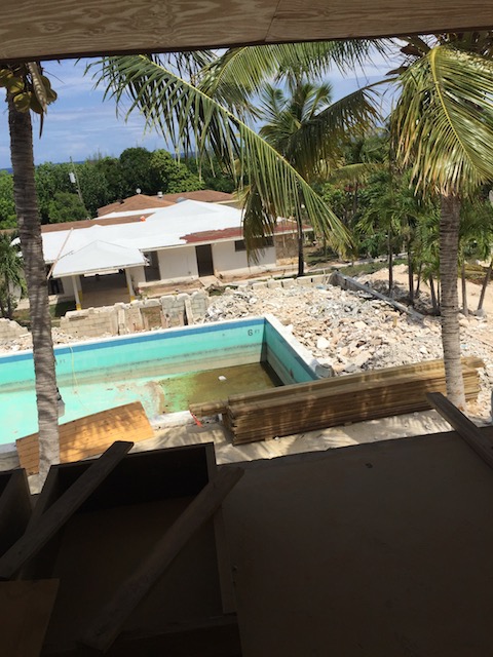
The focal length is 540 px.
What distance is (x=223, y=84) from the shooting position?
23.0ft

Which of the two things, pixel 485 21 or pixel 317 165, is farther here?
pixel 317 165

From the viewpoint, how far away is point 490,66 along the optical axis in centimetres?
565

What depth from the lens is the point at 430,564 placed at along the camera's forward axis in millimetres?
2268

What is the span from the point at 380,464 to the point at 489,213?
39.4ft

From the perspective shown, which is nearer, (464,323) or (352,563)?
(352,563)

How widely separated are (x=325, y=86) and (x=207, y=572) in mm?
21597

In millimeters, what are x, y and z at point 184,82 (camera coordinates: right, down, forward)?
(-750, -2968, 6480)

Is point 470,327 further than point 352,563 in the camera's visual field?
Yes

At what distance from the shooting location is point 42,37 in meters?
1.69

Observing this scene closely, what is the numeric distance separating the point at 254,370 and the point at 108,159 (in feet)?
142

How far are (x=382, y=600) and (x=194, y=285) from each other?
24.1 meters

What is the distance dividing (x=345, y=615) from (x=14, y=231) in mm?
23592

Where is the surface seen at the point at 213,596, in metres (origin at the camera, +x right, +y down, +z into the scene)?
(-0.13, 1.03, 2.05)

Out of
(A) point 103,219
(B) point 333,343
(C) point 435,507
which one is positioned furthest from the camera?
(A) point 103,219

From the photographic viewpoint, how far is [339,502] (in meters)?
2.71

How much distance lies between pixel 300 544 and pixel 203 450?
63 cm

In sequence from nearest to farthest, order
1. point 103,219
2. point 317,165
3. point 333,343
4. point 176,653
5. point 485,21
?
1. point 176,653
2. point 485,21
3. point 317,165
4. point 333,343
5. point 103,219

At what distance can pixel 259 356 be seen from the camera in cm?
1738

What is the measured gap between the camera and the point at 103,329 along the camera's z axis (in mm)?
18609

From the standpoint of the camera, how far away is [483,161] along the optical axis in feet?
16.9

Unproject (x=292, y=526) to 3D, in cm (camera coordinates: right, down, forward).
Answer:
(22, 94, 256)

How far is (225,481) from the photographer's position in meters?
2.36
